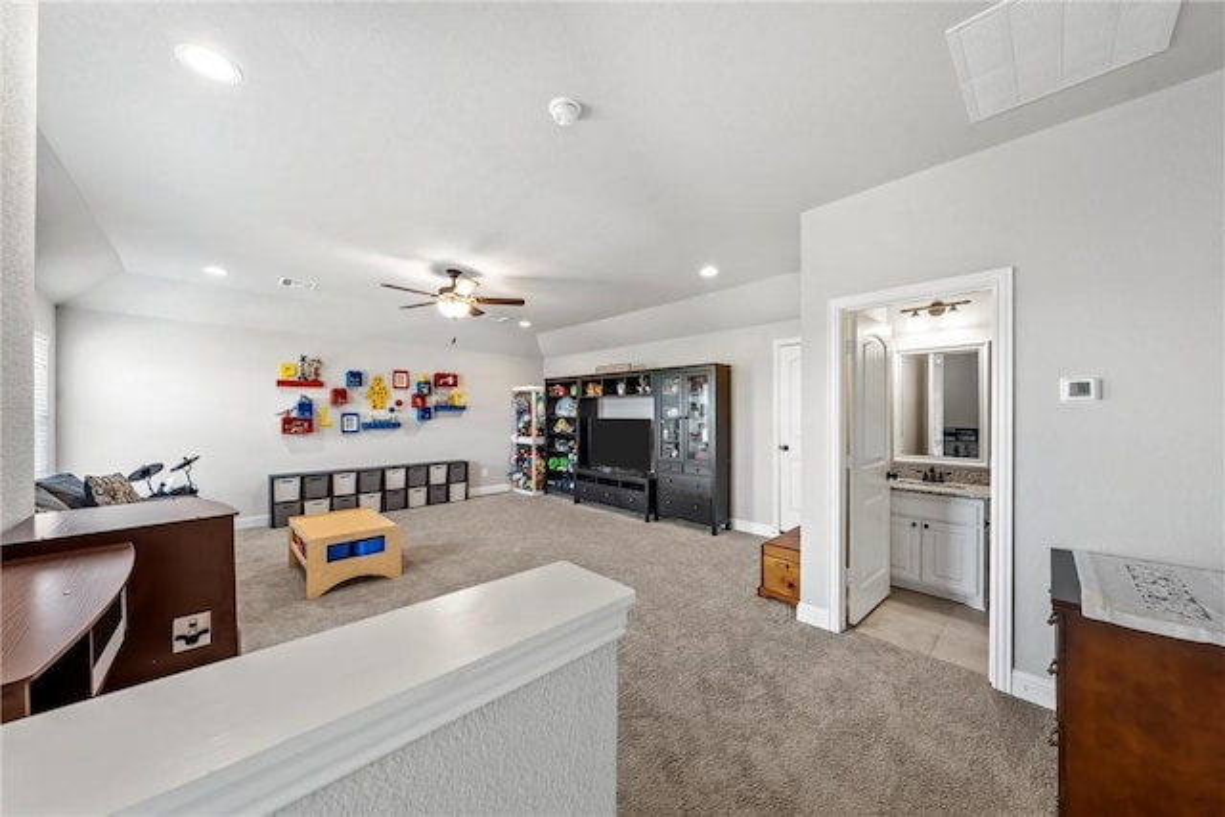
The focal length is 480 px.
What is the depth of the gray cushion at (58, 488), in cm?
292.0
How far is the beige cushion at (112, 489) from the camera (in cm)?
333.1
